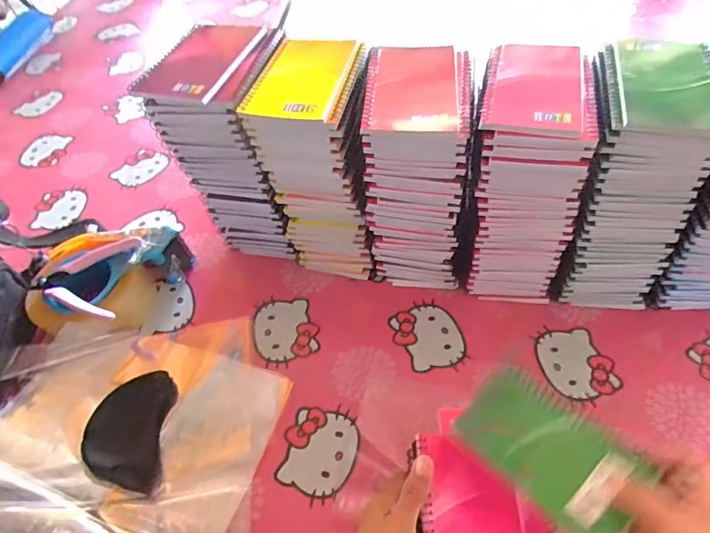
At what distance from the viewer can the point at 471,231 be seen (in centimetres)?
47.1

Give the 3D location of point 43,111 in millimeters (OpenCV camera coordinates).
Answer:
(-543, -270, 852)

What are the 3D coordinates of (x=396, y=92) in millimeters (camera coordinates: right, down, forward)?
(38, -155, 418)

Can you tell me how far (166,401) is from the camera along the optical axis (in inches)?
19.23

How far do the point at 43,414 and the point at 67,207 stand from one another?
0.334m

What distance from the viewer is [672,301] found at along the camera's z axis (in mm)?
503

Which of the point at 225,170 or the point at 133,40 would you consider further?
the point at 133,40

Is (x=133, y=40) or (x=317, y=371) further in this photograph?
(x=133, y=40)

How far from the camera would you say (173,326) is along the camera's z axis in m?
0.557

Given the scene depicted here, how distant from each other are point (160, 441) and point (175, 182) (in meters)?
0.374

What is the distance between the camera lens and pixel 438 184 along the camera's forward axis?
433 millimetres

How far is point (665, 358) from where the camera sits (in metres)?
0.481

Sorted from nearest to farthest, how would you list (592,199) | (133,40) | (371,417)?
(592,199) → (371,417) → (133,40)

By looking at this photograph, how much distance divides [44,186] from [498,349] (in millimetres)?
688

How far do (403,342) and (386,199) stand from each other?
164mm

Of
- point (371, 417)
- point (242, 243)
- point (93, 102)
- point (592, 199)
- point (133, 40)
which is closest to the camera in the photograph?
point (592, 199)

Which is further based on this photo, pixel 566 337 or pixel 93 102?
pixel 93 102

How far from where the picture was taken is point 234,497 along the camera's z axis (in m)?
0.439

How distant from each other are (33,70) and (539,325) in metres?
1.012

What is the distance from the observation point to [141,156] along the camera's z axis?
0.750 m

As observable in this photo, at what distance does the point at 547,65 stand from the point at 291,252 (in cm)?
35.0

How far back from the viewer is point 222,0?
1.069 meters

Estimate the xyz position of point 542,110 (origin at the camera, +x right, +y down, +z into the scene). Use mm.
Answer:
(159, -132, 390)
